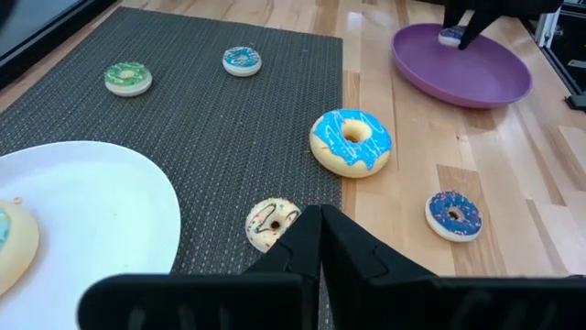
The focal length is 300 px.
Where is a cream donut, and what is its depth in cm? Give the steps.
Pixel: (273, 214)
Opposite edges: (249, 240), (286, 200)
Apparent size = sqrt((286 - 249)^2 + (240 - 200)^2) = 54 px
True size: about 4.4 cm
Depth = focal length * true size / apparent size = 300 * 4.4 / 54 = 24.4 cm
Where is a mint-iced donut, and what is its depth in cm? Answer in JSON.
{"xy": [126, 76], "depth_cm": 32.8}
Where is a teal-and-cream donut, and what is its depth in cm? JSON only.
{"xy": [19, 229], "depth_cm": 20.1}
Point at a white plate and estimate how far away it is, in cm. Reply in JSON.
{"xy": [96, 192], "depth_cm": 24.7}
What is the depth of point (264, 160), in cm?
29.2
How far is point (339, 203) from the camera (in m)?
0.270
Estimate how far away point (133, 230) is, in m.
0.230
